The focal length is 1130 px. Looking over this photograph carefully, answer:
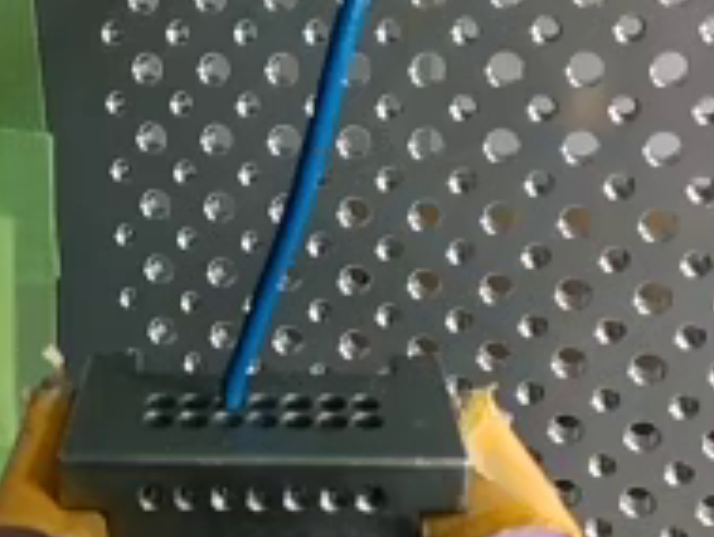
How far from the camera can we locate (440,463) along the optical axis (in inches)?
4.50

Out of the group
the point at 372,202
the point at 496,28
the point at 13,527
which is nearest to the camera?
the point at 13,527

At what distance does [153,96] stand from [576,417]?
0.15 m

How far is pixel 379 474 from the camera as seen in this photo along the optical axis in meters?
0.11

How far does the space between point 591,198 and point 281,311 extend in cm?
9.3

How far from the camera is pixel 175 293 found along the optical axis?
13.36 inches

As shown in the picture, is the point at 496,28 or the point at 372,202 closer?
the point at 496,28

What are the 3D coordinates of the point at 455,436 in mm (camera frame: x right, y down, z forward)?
(10, 17, 117)

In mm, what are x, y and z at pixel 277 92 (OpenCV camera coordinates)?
(-22, -49, 315)

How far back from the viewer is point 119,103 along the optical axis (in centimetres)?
32.8

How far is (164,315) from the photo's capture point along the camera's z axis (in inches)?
13.47

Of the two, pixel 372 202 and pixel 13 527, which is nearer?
pixel 13 527

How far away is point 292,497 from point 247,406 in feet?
0.04

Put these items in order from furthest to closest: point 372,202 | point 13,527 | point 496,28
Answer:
1. point 372,202
2. point 496,28
3. point 13,527

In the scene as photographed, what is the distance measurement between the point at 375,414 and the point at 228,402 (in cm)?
1.6

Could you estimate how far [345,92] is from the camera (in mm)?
312

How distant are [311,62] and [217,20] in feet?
0.10

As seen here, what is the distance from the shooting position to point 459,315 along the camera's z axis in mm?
327

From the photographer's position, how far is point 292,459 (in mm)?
113

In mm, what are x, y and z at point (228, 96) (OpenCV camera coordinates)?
(-36, -48, 318)

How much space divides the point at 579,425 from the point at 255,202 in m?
0.11

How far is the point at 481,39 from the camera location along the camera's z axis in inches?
11.84
